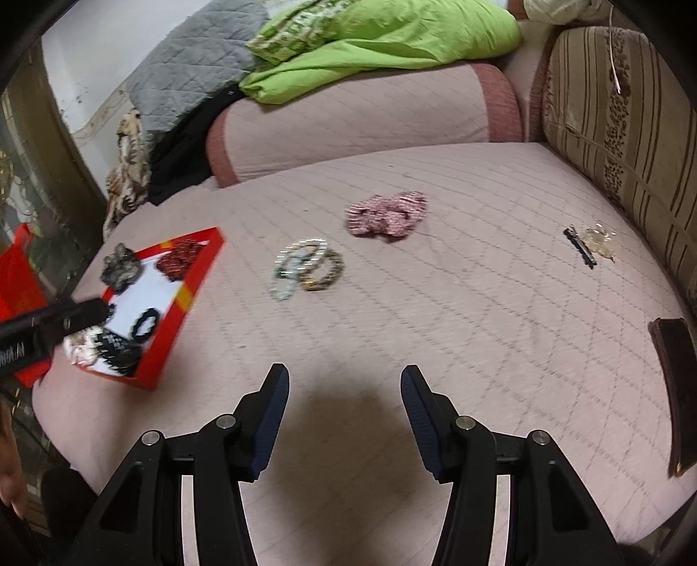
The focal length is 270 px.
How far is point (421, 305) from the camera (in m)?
0.231
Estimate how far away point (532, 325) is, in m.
0.182
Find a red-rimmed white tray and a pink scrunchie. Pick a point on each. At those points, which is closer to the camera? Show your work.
Red-rimmed white tray: at (153, 289), depth ≈ 35.2 cm
Pink scrunchie: at (395, 217), depth ≈ 28.0 cm
Depths: 28.0 < 35.2
Closer to the camera: pink scrunchie
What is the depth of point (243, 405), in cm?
8.6
